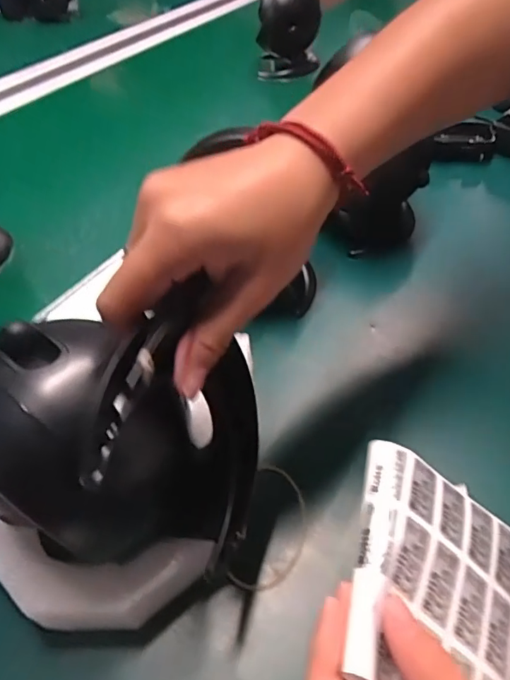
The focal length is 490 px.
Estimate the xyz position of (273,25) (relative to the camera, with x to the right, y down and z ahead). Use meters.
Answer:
(0.028, -0.477, 0.697)

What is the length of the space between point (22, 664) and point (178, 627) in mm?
73

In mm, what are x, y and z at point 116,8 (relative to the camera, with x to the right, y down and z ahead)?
(-406, -978, 1385)

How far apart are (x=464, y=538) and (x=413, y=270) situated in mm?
265

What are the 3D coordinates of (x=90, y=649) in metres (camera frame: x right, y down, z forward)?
(-0.080, 0.151, 0.264)

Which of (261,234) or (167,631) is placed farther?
(167,631)

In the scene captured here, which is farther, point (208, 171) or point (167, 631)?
point (167, 631)

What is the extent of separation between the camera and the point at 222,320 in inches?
8.22

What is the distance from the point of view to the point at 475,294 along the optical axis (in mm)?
424

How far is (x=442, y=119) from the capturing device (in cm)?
26.7

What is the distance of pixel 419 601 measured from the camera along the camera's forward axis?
0.214 meters

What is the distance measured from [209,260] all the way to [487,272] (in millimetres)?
339

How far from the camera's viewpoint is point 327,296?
407mm

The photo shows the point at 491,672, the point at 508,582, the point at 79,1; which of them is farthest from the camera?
the point at 79,1

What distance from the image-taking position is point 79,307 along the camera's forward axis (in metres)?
0.452

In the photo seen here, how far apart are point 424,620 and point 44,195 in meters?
0.855

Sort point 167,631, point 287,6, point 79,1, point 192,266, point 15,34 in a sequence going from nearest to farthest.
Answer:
point 192,266 → point 167,631 → point 287,6 → point 15,34 → point 79,1

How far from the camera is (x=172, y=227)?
183 millimetres

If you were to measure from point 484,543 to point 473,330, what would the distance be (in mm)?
210

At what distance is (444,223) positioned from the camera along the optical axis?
0.472 meters

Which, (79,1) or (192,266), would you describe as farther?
(79,1)

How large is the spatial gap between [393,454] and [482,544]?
0.059m

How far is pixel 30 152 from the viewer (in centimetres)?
80.5
